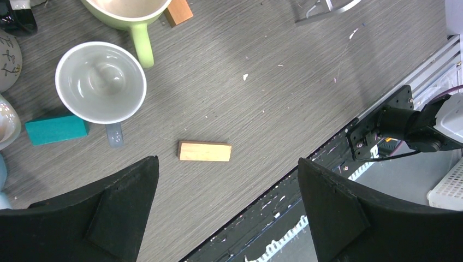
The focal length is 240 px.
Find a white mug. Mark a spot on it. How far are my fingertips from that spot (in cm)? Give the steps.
Where the fingertips would meet: pixel (227, 160), depth ≈ 14.9 cm
White mug: pixel (101, 82), depth ≈ 26.5 cm
Forward = object depth − fingertip depth = 26.5 − 14.9 = 11.6 cm
Right of the fingertips ≈ -14.4 cm
Down from the fingertips ≈ -7.5 cm
Distance = √(forward² + right² + down²) = √(11.6² + (-14.4)² + (-7.5)²) = 20.0 cm
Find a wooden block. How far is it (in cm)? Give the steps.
Location: (205, 151)
Opposite edges: (178, 150), (231, 152)
Size in pixels = √((231 − 178)² + (152 − 150)²) = 53 px
Real size ≈ 7.7 cm
Depth = focal length × real size ÷ size in pixels = 240 × 7.7 ÷ 53 = 34.9 cm
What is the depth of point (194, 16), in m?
0.30
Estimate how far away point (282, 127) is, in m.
0.40
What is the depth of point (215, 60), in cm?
32.4
